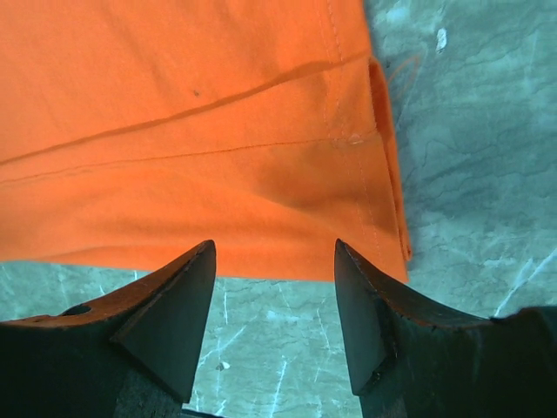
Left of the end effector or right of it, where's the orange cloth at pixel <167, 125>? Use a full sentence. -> To reach the orange cloth at pixel <167, 125>, the hand has to go left.
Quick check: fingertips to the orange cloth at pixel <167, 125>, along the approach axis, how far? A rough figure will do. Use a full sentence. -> Depth-wise, along the approach, the orange cloth at pixel <167, 125> lies in front of the fingers by 7 cm.
